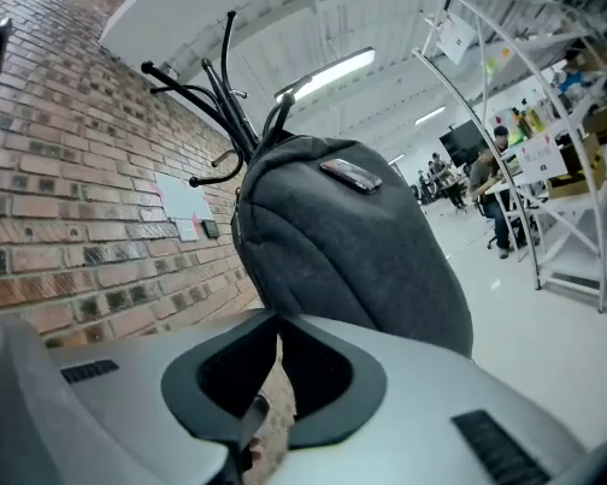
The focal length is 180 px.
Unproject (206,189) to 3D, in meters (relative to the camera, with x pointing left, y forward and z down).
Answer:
(0.534, 0.889, -0.288)

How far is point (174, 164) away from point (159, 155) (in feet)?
0.29

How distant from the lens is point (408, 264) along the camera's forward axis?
151 mm

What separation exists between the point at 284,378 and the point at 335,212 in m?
0.99

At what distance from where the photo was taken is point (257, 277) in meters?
0.16

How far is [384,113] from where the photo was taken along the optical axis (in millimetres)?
3513

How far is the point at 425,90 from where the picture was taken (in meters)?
3.16

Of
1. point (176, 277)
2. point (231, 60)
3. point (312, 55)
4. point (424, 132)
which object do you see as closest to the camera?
point (176, 277)

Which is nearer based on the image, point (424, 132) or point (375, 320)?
point (375, 320)

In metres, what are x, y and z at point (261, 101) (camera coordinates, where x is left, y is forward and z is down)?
(0.474, 1.798, -1.717)

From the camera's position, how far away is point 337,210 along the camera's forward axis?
0.15m

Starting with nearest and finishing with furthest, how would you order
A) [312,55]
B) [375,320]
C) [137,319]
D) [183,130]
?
[375,320]
[137,319]
[183,130]
[312,55]

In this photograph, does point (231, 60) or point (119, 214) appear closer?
point (119, 214)

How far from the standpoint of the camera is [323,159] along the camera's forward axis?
226 millimetres

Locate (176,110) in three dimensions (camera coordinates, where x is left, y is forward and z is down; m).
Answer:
(0.829, 0.842, -0.871)

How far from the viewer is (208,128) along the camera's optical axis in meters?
1.24

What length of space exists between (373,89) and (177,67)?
3.12 metres

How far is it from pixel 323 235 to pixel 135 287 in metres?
0.53

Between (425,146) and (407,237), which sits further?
(425,146)

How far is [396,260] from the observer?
0.486 ft

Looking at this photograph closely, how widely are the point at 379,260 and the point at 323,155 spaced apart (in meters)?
0.16

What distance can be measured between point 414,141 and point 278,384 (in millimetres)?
6020

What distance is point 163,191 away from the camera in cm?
57.9
